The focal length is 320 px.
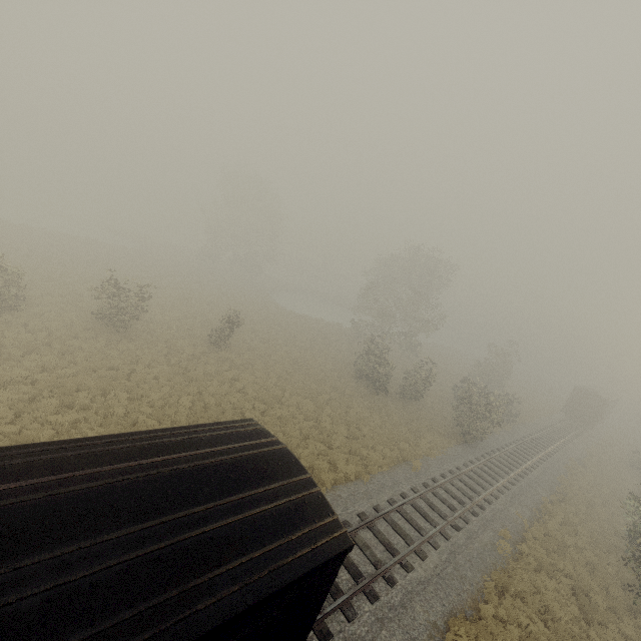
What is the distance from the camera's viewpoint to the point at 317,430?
18.5 meters

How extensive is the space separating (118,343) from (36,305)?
21.6 feet

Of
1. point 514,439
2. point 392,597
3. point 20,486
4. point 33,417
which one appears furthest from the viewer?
point 514,439

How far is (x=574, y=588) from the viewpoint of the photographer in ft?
45.7

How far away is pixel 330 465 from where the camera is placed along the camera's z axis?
16062mm

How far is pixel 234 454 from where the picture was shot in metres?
5.80

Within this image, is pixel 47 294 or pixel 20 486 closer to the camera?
pixel 20 486

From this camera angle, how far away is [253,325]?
3344 centimetres

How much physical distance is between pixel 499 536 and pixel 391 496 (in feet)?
17.9

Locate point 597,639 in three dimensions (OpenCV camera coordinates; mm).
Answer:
(9896, 11399, 11453)

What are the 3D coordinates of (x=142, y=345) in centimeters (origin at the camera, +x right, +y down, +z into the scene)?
(-1145, 158, 2064)

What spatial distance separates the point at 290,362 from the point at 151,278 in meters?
20.0

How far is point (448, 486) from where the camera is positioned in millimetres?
16906

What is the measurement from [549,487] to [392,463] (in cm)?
1277

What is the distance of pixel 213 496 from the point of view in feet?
15.8

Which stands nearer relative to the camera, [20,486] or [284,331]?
[20,486]

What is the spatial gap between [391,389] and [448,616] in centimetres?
1970

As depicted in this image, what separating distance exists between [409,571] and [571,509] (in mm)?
16160

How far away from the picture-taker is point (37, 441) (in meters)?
10.8

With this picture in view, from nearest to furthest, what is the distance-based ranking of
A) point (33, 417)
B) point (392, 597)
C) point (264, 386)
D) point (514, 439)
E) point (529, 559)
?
1. point (392, 597)
2. point (33, 417)
3. point (529, 559)
4. point (264, 386)
5. point (514, 439)

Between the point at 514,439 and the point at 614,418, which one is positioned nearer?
the point at 514,439
